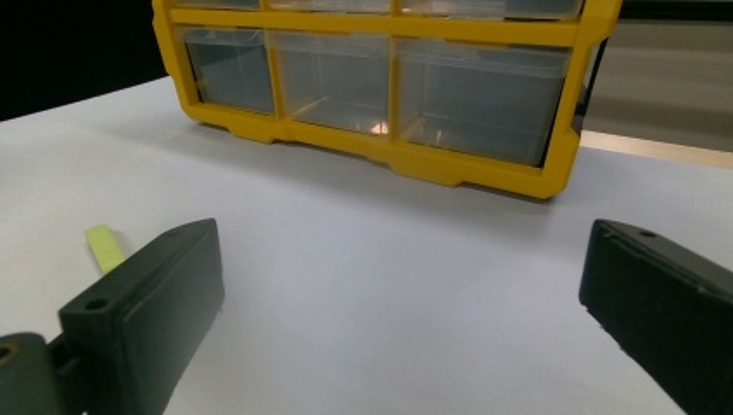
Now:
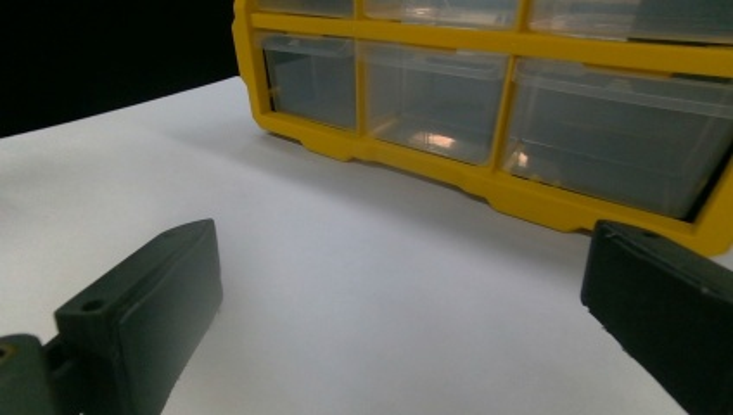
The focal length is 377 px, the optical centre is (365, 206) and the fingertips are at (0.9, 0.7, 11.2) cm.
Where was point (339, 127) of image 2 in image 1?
[263, 112]
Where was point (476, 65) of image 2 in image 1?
[365, 46]
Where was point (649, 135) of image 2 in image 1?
[504, 98]
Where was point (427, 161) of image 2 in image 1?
[338, 136]
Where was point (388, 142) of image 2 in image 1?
[304, 122]
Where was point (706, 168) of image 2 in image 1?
[545, 122]
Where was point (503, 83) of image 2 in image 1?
[388, 60]
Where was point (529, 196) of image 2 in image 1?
[422, 158]
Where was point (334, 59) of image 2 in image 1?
[249, 49]
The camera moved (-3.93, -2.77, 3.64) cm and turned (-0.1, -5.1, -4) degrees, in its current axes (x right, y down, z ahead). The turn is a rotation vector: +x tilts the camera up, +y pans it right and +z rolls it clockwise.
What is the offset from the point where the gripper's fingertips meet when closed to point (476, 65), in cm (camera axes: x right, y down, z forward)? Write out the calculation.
In image 1: (365, 46)
Lens distortion: small
Without the rotation = (365, 46) rotated by (0.1, 5.1, 4) degrees = (410, 46)
Parallax in x = 410 - 476 = -66 px
Pixels from centre = 410 - 365 = 45 px
Depth = (focal length * move right - pixels from centre * move ahead) / parallax = (377 * (-3.93) - 45 * 3.64) / (-66) = (-1481.61 - 163.8) / (-66) = -1645.41 / (-66) = 24.9 cm
Right of the camera = (x - centre x) * depth / focal length = (476 - 365) * 24.9 / 377 = 7.3 cm
Down from the camera = (y - centre y) * depth / focal length = (65 - 206) * 24.9 / 377 = -9.3 cm
From the fingertips = (right, down, depth) - fingertips = (7.3, -9.3, 24.9) - (0.9, 0.7, 11.2) = (6.4, -10.0, 13.7) cm
If I closed now, would that point be between the fingertips? no
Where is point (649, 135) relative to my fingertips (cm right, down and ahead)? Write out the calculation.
In image 1: (504, 98)
Lens distortion: small
Without the rotation = (504, 98) rotated by (0.1, 5.1, 4) degrees = (551, 105)
Parallax in x = 551 - 649 = -98 px
Pixels from centre = 551 - 365 = 186 px
Depth = (focal length * move right - pixels from centre * move ahead) / parallax = (377 * (-3.93) - 186 * 3.64) / (-98) = (-1481.61 - 677.04) / (-98) = -2158.65 / (-98) = 22.0 cm
Right of the camera = (x - centre x) * depth / focal length = (649 - 365) * 22.0 / 377 = 16.6 cm
Down from the camera = (y - centre y) * depth / focal length = (135 - 206) * 22.0 / 377 = -4.1 cm
From the fingertips = (right, down, depth) - fingertips = (16.6, -4.1, 22.0) - (0.9, 0.7, 11.2) = (15.7, -4.8, 10.8) cm
If I closed now, would that point be between the fingertips? no
